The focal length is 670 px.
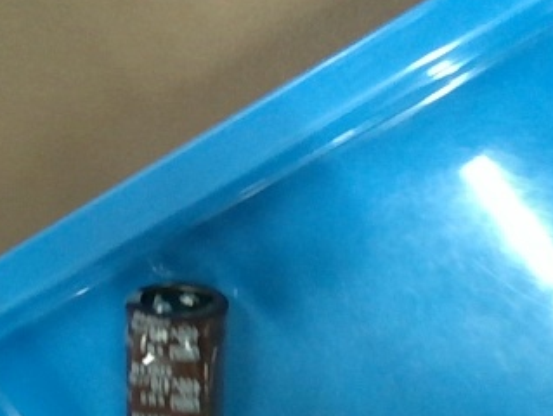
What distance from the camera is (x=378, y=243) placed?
0.198 metres

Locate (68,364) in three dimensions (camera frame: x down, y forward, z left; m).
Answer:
(0.051, 0.212, 0.067)

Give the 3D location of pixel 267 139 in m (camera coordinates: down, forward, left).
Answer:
(-0.016, 0.161, 0.002)

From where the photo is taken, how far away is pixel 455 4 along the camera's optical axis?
6.01 inches

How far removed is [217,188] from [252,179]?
0.010 meters

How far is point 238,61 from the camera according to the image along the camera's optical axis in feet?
0.620

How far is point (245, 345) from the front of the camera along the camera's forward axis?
20.8 centimetres

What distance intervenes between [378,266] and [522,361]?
5.4 centimetres

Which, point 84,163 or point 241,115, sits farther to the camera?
point 84,163

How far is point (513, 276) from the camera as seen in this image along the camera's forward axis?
0.199 metres

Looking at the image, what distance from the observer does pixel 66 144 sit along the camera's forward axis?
0.645ft

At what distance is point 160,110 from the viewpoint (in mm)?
193

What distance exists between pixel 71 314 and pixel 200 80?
0.274 feet

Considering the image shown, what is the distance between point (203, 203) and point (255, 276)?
0.041 m

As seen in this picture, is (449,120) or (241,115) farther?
(449,120)

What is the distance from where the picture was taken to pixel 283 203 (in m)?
0.197

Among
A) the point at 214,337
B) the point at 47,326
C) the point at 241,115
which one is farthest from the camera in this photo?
the point at 47,326

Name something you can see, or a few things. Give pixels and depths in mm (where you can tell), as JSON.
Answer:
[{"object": "tray", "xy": [255, 182]}, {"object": "capacitor", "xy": [177, 396], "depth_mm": 187}]
